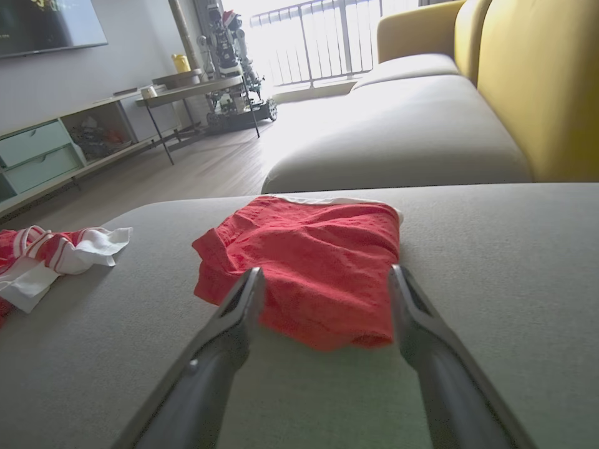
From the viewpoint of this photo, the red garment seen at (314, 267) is 8.8 inches away.
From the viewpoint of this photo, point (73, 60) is 88.0 inches away.
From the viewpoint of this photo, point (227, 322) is 3.3 inches away.
